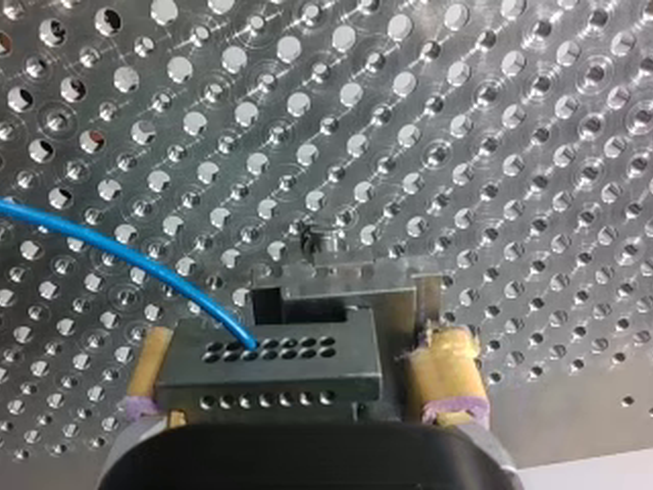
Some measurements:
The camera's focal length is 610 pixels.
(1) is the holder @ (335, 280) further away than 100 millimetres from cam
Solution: Yes
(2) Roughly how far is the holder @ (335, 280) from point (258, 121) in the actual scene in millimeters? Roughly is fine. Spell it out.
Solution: One hundred twenty millimetres
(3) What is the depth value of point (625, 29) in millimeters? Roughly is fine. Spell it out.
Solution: Two hundred twenty-nine millimetres
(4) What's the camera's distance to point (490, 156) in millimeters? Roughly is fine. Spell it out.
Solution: Two hundred forty-seven millimetres
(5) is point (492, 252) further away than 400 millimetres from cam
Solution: No
